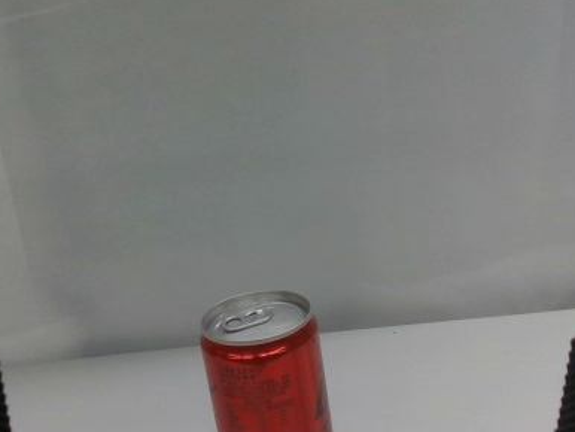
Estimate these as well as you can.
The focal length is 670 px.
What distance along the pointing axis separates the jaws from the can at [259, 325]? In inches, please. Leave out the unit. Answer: 6.6
